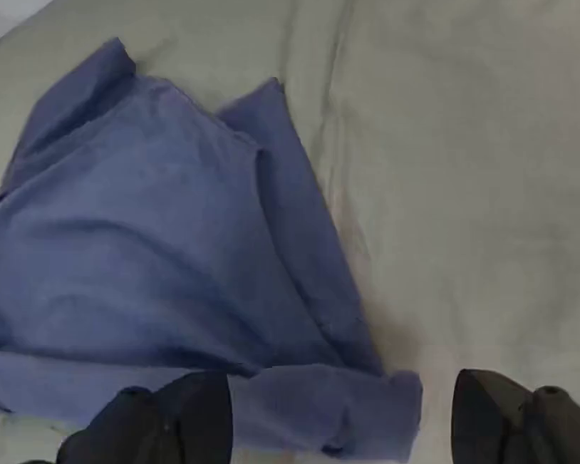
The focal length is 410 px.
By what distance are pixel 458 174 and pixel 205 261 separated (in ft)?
0.509

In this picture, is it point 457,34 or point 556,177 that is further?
point 457,34

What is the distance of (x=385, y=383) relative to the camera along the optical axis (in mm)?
166

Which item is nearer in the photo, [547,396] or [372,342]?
[547,396]

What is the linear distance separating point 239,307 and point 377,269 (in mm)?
76

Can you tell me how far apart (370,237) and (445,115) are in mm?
101

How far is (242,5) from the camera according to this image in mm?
406

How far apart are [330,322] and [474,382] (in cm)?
10.4

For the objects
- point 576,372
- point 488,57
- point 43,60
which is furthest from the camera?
point 43,60

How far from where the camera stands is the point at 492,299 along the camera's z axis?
0.179 meters

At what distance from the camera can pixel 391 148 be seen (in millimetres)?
242

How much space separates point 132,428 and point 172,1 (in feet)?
1.820

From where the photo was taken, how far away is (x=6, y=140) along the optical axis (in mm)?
449

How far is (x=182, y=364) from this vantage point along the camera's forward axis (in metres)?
0.209

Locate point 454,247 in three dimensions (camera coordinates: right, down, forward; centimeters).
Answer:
(8.5, 0.9, 19.9)

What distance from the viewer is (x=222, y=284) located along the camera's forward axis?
8.74 inches

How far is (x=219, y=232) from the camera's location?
240 millimetres

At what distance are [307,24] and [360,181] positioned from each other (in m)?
0.196

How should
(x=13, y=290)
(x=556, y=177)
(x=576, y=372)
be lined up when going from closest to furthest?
(x=576, y=372), (x=556, y=177), (x=13, y=290)

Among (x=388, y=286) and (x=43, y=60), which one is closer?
(x=388, y=286)

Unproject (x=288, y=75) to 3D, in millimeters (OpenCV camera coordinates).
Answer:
(-3, -125, 311)

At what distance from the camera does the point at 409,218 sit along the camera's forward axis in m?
0.215

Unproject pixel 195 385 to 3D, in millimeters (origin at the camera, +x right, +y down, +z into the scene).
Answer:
(-26, 40, 101)
